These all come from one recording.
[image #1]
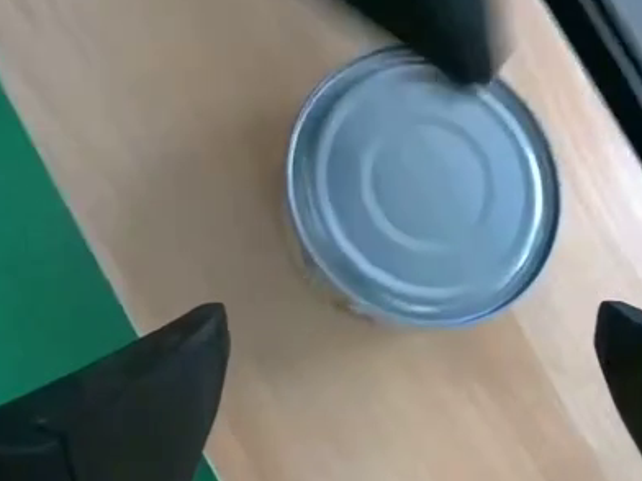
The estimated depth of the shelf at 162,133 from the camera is 17.8 centimetres.
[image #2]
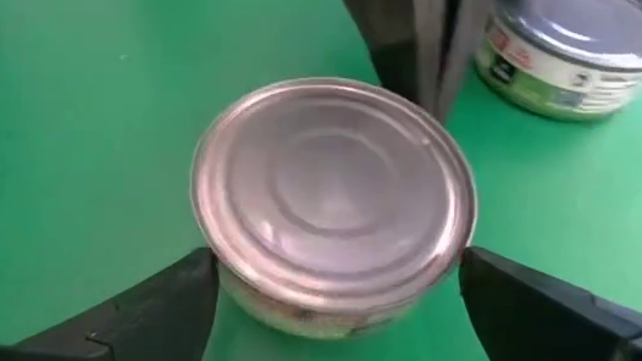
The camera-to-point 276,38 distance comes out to 21.7 centimetres.
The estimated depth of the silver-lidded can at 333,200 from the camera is 11.4 centimetres.
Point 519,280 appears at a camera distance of 8.2 centimetres.
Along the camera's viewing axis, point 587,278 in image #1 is 19.7 centimetres out.
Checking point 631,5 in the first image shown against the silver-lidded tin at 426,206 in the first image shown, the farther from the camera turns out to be point 631,5 in the first image shown.
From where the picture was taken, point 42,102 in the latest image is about 17.3 centimetres away.
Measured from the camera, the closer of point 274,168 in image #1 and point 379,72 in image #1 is point 379,72 in image #1.
